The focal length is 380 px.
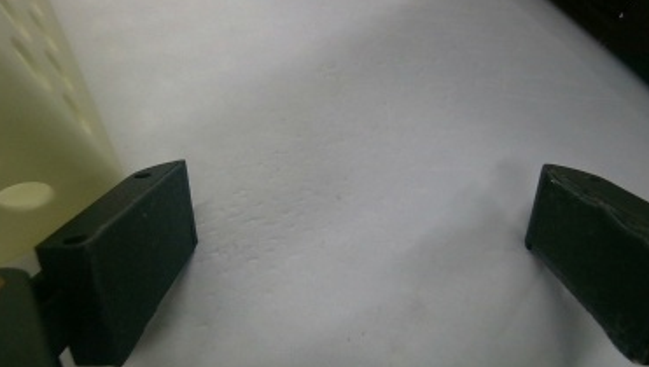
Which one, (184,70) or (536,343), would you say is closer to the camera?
(536,343)

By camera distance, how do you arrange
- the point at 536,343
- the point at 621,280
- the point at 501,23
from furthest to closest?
the point at 501,23 > the point at 536,343 > the point at 621,280

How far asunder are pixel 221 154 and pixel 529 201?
0.088 m

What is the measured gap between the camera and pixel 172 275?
81 mm

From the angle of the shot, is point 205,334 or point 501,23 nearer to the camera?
point 205,334

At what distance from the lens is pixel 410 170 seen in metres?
0.108

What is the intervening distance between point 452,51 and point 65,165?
115 mm

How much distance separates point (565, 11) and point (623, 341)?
12.3cm

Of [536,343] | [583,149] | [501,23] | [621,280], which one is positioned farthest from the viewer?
[501,23]

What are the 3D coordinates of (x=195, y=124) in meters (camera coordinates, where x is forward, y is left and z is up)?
(0.115, 0.039, 0.017)

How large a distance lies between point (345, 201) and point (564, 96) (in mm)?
80

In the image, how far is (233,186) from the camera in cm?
10.6

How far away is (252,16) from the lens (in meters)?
0.134

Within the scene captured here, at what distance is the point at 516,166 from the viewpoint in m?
0.108

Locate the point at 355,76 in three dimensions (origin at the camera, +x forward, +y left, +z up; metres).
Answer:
(0.123, -0.010, 0.035)

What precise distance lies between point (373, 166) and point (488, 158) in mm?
34

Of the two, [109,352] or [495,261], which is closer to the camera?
[109,352]

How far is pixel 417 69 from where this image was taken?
0.407 ft

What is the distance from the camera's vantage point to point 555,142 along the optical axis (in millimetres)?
112

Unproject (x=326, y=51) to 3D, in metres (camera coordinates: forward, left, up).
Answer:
(0.127, -0.001, 0.044)

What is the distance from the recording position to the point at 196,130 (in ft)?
0.375

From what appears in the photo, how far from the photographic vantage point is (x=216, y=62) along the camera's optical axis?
0.126 meters

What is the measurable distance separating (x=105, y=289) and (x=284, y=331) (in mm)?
41
